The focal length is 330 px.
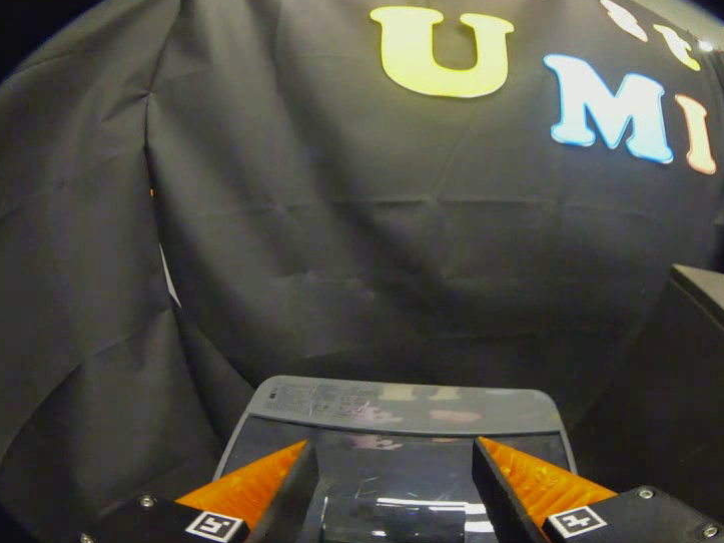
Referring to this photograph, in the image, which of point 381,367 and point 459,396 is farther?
point 381,367

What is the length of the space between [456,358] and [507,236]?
371 millimetres

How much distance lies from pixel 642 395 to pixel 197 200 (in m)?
0.784

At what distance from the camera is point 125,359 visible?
1.672 feet

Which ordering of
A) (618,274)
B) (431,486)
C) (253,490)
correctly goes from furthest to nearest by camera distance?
1. (618,274)
2. (431,486)
3. (253,490)

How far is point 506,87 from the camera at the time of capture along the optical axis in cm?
57.3

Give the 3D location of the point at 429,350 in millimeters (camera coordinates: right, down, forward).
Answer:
(164, 221, 774)

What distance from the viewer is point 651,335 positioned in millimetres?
241

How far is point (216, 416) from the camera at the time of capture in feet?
2.326

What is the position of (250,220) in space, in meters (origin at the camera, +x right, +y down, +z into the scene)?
(-0.224, -0.121, 0.632)

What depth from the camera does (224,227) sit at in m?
0.620

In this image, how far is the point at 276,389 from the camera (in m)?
0.360

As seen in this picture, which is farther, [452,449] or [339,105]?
[339,105]

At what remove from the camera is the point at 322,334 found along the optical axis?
2.431 feet

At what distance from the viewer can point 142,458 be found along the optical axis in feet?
1.654

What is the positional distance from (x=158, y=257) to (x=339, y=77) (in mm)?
542

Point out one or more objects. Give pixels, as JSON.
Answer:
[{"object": "grey top-loading washing machine", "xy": [400, 499]}]

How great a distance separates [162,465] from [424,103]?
1.102 metres
